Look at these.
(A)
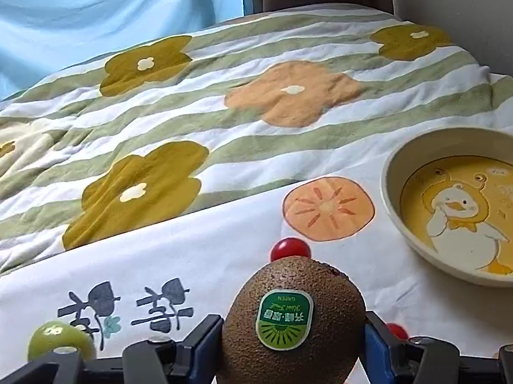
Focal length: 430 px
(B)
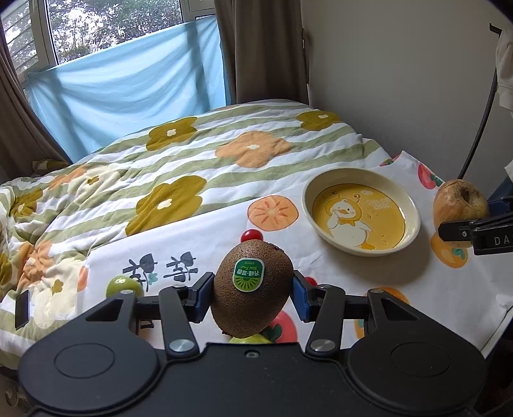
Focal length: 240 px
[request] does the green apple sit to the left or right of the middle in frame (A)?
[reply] left
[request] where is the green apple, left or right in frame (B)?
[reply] left
